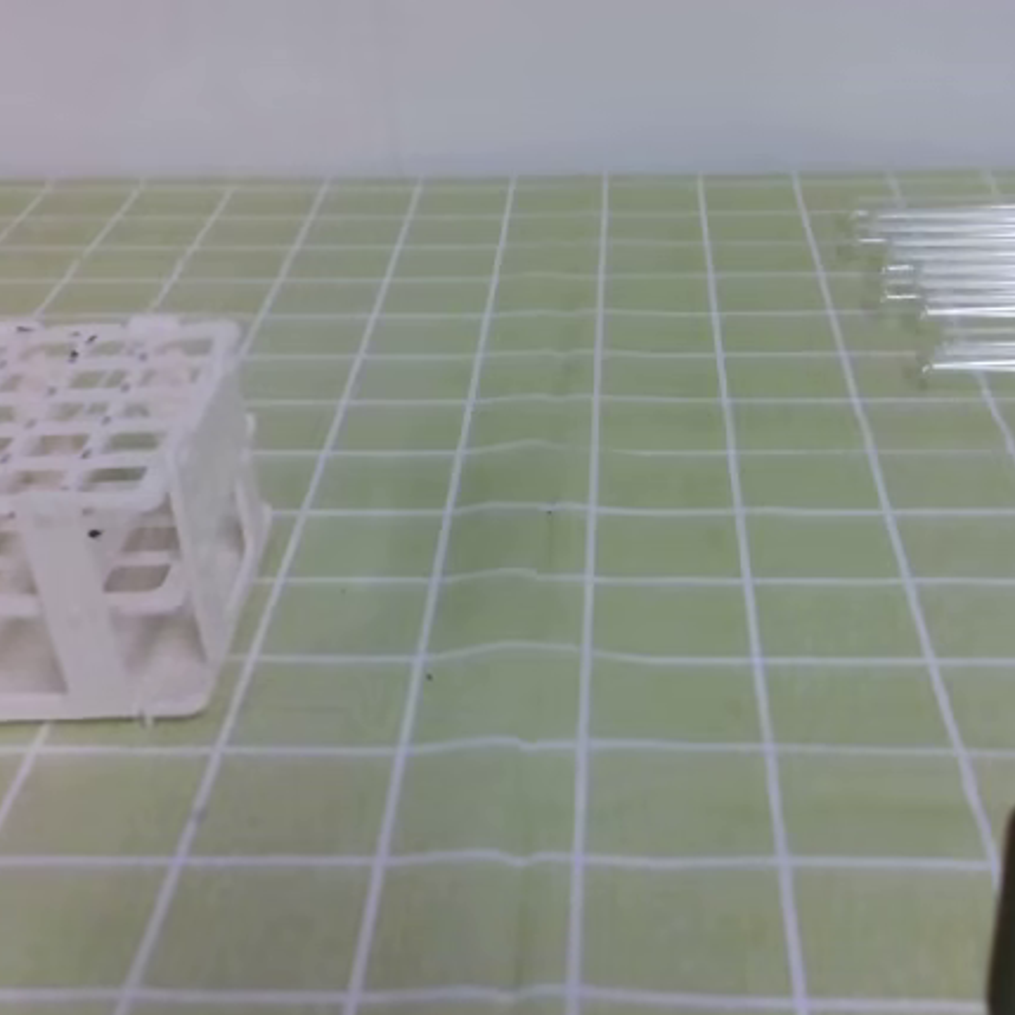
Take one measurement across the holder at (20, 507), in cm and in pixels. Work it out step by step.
Real size: about 11.7 cm
Edges: (40, 324), (44, 719)
Size in the image = sqrt((44 - 40)^2 + (719 - 324)^2) = 395 px
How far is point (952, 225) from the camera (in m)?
0.685
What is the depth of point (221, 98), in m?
0.742
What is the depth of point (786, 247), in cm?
67.0
